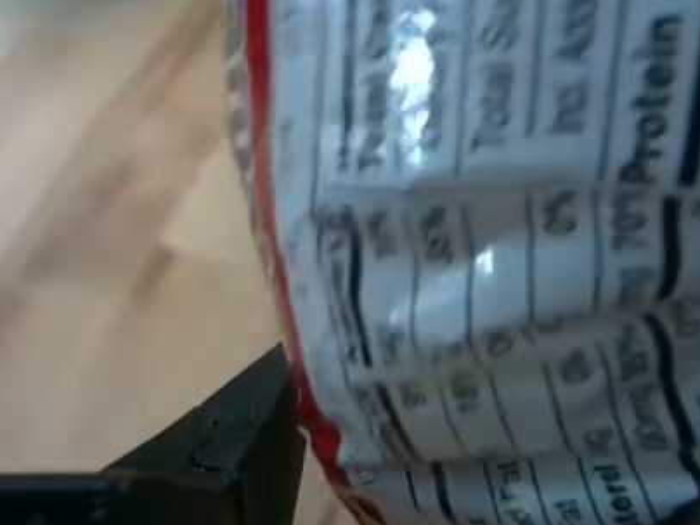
Input: How far is point (18,136) from me, looking through this camera? Tell me briefly.
Output: Somewhere near 22.8 centimeters.
Input: How far is point (73,298) from me, looking through this camera? Tell me briefly.
Output: Somewhere near 18.1 centimeters.
Input: How far is point (217,38) from me, looking through this camera? Tell me briefly.
Output: Somewhere near 25.2 centimeters.
Input: How far is point (170,106) from me, looking through this camera? Tell me briefly.
Output: Somewhere near 23.0 centimeters.
